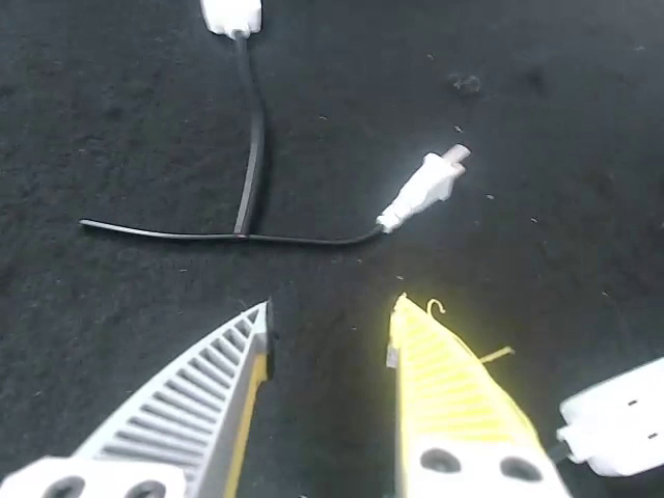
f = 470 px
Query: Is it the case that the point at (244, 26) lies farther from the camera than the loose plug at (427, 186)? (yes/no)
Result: Yes.
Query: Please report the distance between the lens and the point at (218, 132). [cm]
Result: Its depth is about 23.4 cm.
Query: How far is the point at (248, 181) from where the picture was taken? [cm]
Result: Roughly 21.9 cm from the viewpoint.
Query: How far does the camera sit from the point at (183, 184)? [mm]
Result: About 215 mm from the camera.
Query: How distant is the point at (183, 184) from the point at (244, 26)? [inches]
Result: Close to 4.1 in.
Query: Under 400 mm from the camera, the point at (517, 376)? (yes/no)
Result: Yes.
